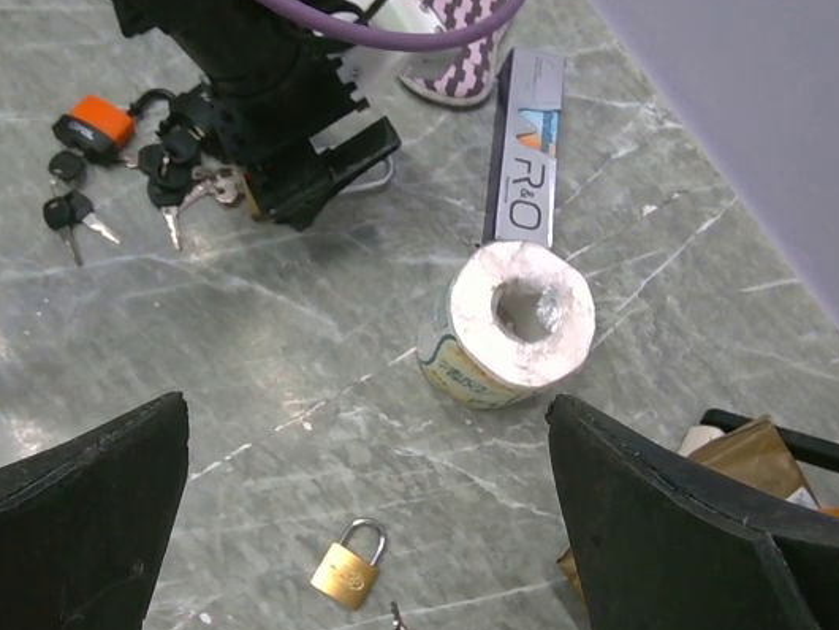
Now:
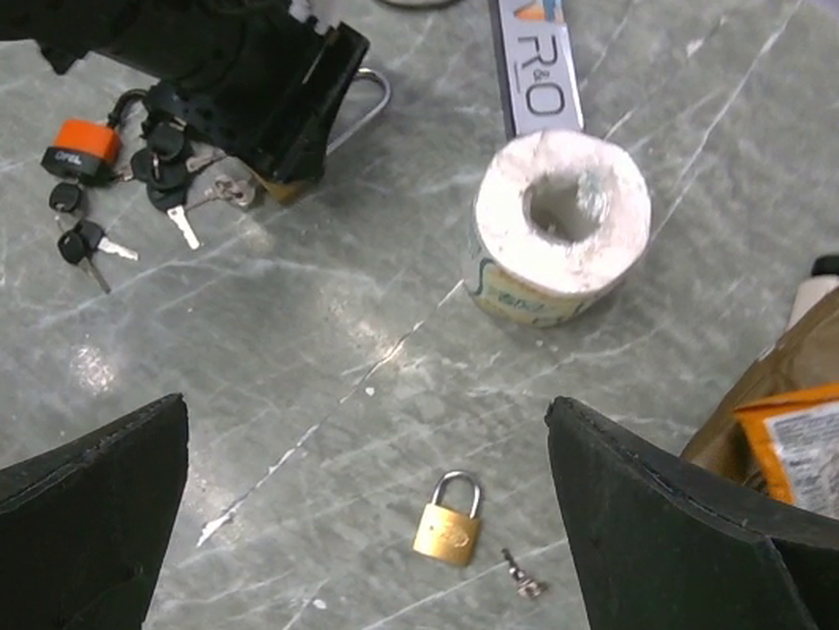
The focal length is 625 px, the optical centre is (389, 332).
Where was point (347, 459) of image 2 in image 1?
[269, 484]
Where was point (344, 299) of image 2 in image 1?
[305, 336]
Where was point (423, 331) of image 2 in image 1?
[369, 384]
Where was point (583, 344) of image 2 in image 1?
[505, 432]
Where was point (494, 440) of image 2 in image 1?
[408, 499]
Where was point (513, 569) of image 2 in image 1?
[397, 622]
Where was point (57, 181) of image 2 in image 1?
[62, 147]
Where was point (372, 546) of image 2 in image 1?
[271, 572]
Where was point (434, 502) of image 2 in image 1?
[341, 543]
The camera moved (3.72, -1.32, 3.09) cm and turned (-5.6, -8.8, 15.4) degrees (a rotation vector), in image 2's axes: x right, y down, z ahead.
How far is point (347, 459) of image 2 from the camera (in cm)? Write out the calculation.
Same point in image 1: (269, 484)
Lens distortion: small
Without the rotation = (269, 484) rotated by (5.6, 8.8, -15.4) degrees = (402, 432)
Disparity in x = 402 - 347 = 55 px
Pixels from centre = 402 - 389 = 13 px
Depth = (focal length * move right - pixels from centre * move ahead) / disparity = (625 * 3.72 - 13 * 3.09) / 55 = (2325 - 40.17) / 55 = 2284.83 / 55 = 41.5 cm
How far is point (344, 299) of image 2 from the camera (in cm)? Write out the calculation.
Same point in image 1: (305, 336)
Lens distortion: small
Without the rotation = (305, 336) rotated by (5.6, 8.8, -15.4) degrees = (396, 285)
Disparity in x = 396 - 344 = 52 px
Pixels from centre = 396 - 389 = 7 px
Depth = (focal length * move right - pixels from centre * move ahead) / disparity = (625 * 3.72 - 7 * 3.09) / 52 = (2325 - 21.63) / 52 = 2303.37 / 52 = 44.3 cm
